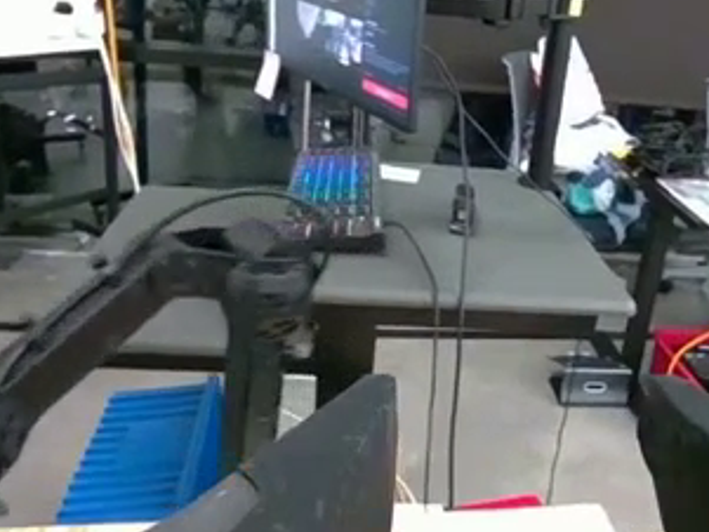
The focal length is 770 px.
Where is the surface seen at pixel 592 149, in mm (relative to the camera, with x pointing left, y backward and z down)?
(-901, -2791, -440)

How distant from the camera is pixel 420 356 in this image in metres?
2.740

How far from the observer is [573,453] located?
2.253m

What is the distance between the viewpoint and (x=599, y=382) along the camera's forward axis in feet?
8.135

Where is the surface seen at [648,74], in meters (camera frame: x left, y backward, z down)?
(-1.309, -3.246, -0.853)

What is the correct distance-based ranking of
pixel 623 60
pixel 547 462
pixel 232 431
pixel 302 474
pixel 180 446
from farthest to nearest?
pixel 623 60
pixel 547 462
pixel 180 446
pixel 232 431
pixel 302 474

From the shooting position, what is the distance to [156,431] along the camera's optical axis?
1.409 m

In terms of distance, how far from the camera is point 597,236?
119.42 inches

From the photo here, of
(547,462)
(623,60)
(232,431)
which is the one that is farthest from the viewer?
(623,60)

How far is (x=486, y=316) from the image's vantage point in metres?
0.950

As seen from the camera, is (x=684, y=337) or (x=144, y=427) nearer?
(x=144, y=427)

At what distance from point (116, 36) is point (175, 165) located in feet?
2.372

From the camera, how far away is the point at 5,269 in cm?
318.7

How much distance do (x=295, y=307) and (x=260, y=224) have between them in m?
0.070

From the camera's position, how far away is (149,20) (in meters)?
3.407

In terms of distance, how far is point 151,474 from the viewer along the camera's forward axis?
4.283 ft

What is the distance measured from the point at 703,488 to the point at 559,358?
2781mm

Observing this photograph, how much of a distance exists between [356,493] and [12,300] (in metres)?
3.136

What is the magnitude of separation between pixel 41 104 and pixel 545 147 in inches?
105.03

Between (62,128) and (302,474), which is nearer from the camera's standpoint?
(302,474)

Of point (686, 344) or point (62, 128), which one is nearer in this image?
point (686, 344)

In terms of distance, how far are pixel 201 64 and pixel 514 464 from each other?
213.6 centimetres

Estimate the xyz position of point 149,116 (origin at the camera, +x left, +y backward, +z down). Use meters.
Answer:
(0.912, -3.621, -0.678)
